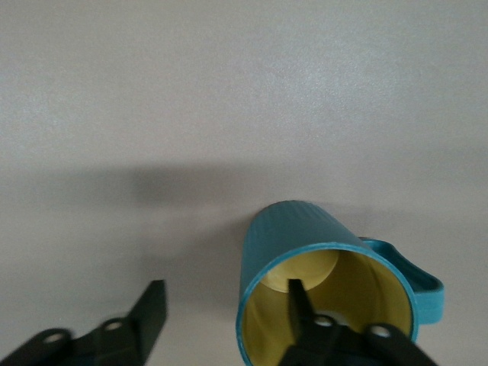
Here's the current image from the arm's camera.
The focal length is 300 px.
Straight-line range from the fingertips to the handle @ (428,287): 103 millimeters.
